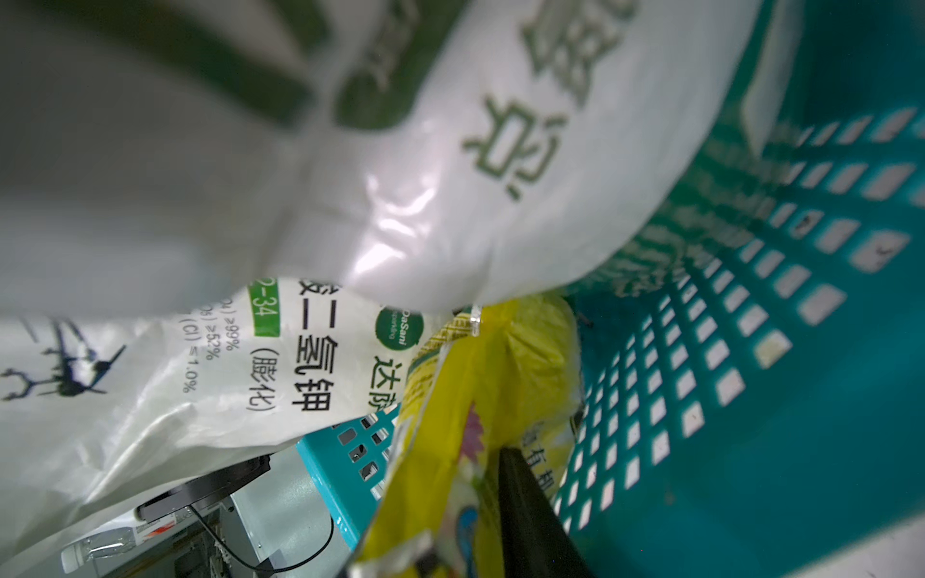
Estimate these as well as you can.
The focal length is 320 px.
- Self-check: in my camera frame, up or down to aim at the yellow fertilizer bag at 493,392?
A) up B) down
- A
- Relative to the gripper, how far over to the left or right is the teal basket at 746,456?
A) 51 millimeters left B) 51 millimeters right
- B
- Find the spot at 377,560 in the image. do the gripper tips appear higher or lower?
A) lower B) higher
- B
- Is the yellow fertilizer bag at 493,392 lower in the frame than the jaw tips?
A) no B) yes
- A
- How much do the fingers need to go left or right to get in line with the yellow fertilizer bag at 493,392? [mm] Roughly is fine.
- 8 millimeters right
